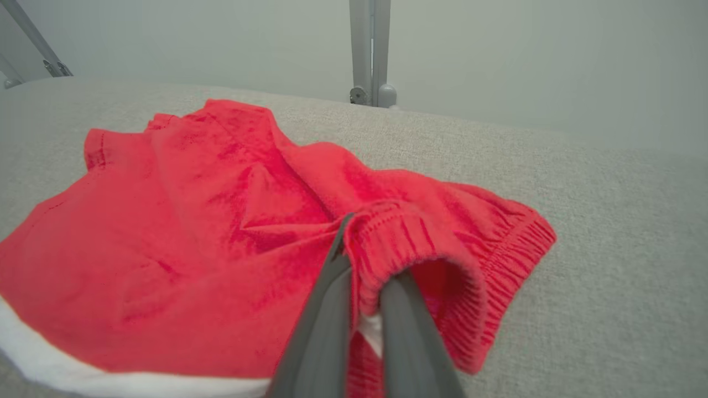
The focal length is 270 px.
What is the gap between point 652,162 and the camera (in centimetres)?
23.4

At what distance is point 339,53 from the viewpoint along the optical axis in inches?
21.46

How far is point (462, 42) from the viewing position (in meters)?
0.472

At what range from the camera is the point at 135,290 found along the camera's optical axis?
14.3 centimetres

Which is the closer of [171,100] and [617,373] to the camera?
[617,373]

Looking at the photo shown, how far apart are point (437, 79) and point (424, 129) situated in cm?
32.9

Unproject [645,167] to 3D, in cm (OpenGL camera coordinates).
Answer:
(25.2, 2.7, -22.6)

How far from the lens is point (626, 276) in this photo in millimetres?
155

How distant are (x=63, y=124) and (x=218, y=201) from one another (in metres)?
0.277

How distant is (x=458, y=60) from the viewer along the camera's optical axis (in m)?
0.495

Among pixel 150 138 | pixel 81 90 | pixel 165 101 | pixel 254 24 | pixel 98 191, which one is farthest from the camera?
pixel 254 24

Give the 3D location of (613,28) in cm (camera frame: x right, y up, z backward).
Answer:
(38.9, 25.6, -38.8)

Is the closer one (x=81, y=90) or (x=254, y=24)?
(x=81, y=90)

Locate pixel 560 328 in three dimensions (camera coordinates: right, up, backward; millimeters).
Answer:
(106, -67, -137)

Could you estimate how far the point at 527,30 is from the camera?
42.8 centimetres

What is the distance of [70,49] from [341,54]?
86.3 cm

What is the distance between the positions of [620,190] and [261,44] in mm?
637

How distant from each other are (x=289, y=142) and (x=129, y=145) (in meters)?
0.132

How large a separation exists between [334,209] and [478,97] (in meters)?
0.507

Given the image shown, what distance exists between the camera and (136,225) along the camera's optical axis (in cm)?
17.0

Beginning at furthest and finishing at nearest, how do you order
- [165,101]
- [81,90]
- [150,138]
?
[81,90] → [165,101] → [150,138]

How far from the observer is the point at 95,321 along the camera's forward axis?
0.441 feet

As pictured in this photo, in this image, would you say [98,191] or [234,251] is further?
[98,191]
